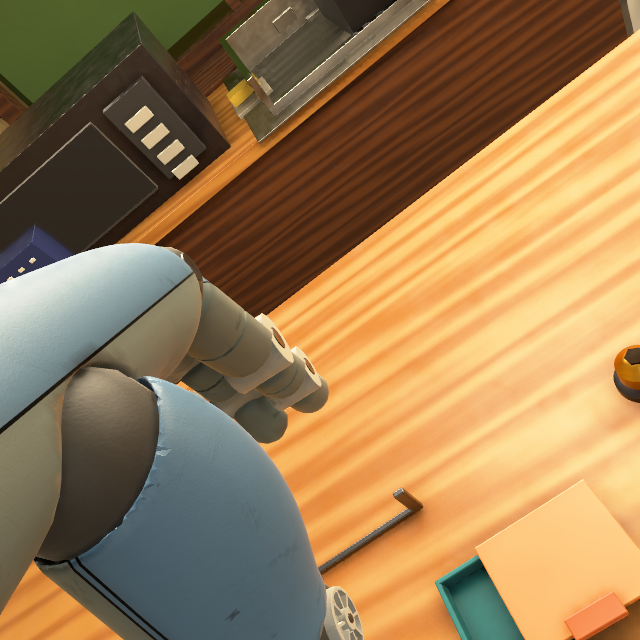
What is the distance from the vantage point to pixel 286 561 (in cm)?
12.7

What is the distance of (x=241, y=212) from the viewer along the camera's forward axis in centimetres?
163.6

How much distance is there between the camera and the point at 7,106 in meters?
2.042

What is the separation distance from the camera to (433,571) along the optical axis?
0.626 metres

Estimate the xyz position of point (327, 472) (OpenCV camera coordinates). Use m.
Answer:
(0.010, 0.206, 0.778)

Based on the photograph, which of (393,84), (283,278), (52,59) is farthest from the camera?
(52,59)

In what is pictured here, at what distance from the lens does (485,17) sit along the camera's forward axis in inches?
59.32

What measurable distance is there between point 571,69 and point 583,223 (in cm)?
114.2

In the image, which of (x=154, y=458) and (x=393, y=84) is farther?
(x=393, y=84)

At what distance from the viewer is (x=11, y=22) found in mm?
1900

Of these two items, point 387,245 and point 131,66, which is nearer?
point 387,245

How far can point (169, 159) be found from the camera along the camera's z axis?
1502 millimetres

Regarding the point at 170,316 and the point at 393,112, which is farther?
the point at 393,112

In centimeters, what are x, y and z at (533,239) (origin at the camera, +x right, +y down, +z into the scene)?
(29.8, -11.2, 80.6)

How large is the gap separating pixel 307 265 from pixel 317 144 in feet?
1.274

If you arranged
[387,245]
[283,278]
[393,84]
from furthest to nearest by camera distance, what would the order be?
[283,278] → [393,84] → [387,245]

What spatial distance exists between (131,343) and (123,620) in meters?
0.058

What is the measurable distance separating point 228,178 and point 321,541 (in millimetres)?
1068

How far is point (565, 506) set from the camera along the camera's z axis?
22.15 inches

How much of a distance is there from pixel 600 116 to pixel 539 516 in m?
0.616

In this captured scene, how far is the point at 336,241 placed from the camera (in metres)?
1.790

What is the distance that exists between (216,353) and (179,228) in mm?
1453

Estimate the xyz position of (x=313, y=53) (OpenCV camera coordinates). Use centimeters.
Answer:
(-1.8, -73.8, 159.8)
